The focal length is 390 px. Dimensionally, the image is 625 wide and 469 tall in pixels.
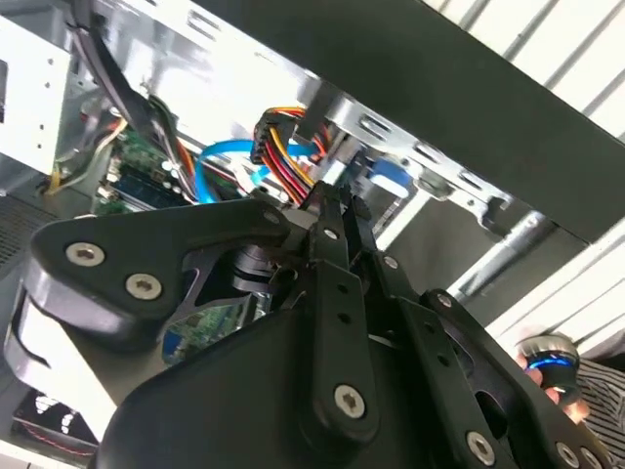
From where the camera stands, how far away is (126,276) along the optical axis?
2.87 inches

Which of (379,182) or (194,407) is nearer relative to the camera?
(194,407)

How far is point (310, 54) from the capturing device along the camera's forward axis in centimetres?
12.9

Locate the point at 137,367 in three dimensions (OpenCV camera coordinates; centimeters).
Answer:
(-3.1, 2.5, 6.9)

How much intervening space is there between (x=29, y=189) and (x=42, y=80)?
24.1 cm

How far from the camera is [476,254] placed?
18.6 cm

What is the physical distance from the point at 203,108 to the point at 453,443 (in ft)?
1.02

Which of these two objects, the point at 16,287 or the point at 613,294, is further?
the point at 613,294

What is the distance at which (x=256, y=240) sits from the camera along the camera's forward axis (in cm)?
10.7

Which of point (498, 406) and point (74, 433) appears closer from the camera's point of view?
point (498, 406)

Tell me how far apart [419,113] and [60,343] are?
0.405 ft

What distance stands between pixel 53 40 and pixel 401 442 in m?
0.23

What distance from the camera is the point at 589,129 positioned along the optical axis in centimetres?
13.4

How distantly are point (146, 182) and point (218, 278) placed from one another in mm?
263

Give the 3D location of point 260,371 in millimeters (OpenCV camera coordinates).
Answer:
(-9, 26, 72)

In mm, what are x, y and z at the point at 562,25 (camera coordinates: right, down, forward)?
(177, -145, 270)

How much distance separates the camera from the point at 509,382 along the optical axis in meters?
0.10

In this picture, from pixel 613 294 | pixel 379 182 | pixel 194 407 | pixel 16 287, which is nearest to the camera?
pixel 194 407

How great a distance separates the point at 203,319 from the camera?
44.2cm

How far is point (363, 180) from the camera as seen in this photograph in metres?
0.18

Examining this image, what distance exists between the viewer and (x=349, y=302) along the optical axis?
0.09m

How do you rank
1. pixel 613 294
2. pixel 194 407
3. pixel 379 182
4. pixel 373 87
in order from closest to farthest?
pixel 194 407 → pixel 373 87 → pixel 379 182 → pixel 613 294

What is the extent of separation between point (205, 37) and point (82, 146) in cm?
17.5
